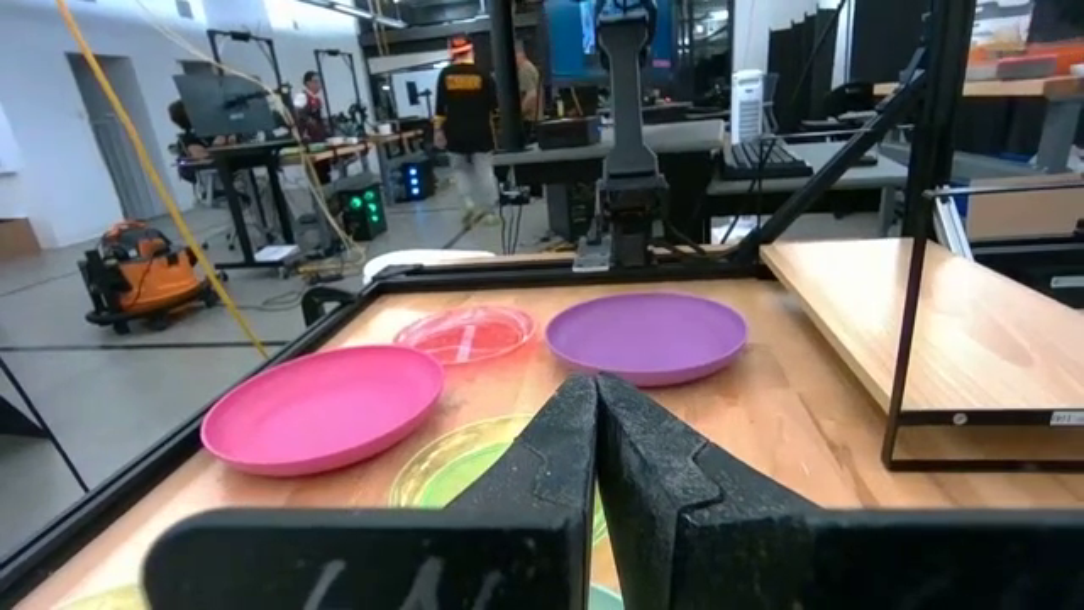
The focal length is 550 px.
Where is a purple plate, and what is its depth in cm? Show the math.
Location: (656, 338)
Opposite edges: (547, 339), (746, 339)
Size in pixels = 746 - 547 = 199 px
Physical size ≈ 19.1 cm
Depth = focal length · physical size / size in pixels = 550 · 19.1 / 199 = 52.8 cm
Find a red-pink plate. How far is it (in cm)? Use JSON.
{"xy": [329, 407], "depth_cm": 48.9}
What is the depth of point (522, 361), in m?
0.550
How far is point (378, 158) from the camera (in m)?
5.224
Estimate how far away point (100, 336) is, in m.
3.283
